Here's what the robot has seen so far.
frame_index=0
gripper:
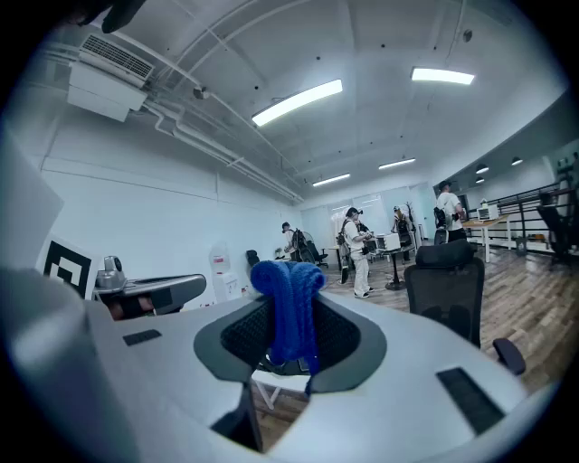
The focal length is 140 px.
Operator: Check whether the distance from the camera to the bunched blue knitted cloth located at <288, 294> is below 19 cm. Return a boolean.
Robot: true
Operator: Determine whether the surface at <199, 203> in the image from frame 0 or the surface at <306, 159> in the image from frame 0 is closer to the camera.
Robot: the surface at <199, 203> in the image from frame 0
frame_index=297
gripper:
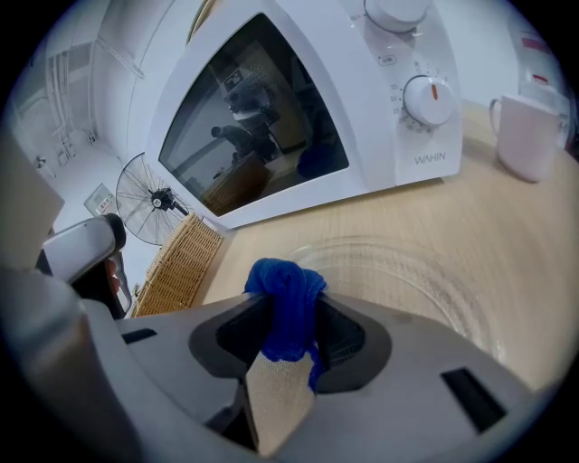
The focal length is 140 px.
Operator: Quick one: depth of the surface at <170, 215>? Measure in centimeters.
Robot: 105 cm
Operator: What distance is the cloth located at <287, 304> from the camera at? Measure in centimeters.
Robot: 10 cm
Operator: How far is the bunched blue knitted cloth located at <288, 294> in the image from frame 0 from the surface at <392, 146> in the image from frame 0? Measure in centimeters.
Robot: 548 cm
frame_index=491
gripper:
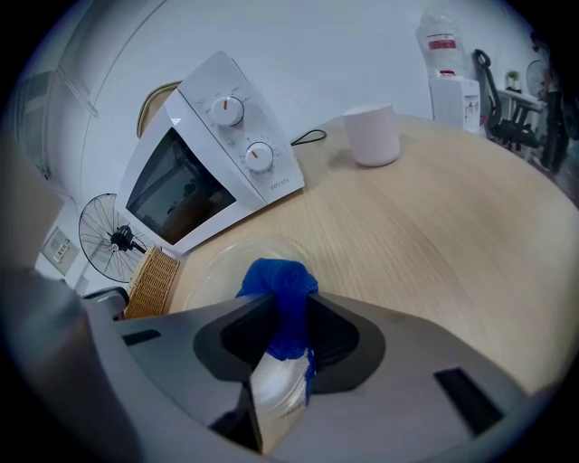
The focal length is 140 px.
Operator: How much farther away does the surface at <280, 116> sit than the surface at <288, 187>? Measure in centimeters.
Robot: 37 cm
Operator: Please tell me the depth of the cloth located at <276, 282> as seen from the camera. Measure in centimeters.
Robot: 11 cm
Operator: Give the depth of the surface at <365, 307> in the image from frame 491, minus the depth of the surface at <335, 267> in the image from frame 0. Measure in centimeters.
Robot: -437 cm
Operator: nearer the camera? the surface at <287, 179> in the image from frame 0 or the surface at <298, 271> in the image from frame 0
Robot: the surface at <298, 271> in the image from frame 0
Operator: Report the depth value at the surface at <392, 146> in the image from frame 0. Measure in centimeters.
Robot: 349 cm
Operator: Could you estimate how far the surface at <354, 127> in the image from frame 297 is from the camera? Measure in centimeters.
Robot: 10 cm
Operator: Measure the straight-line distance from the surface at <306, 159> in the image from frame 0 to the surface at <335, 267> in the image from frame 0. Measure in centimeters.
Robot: 373 cm
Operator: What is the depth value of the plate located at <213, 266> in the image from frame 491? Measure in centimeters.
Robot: 25 cm
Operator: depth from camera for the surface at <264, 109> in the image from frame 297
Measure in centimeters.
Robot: 11 cm
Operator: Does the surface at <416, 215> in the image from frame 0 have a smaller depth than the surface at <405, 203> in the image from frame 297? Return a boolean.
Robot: false
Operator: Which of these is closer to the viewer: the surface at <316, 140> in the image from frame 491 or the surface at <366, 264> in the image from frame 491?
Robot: the surface at <366, 264> in the image from frame 491
